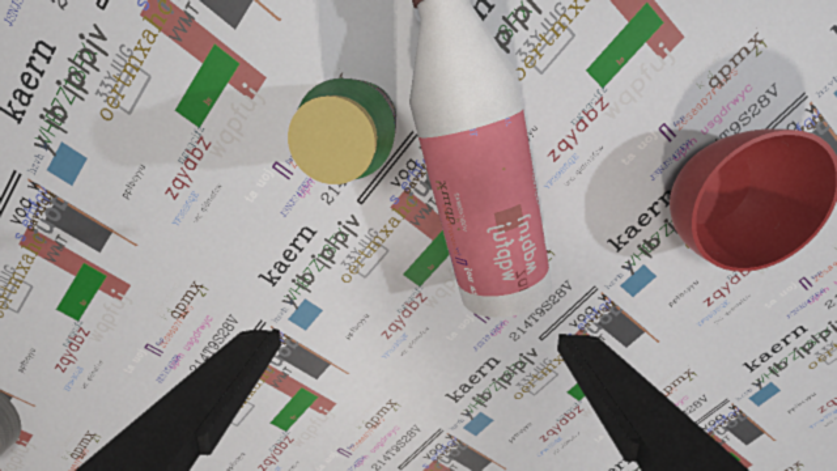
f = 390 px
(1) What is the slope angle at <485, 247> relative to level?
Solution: 19°
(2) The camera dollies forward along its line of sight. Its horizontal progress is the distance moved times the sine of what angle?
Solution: 21°
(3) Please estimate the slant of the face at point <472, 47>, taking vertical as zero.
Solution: 61°
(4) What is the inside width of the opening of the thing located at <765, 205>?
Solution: 8.1 centimetres
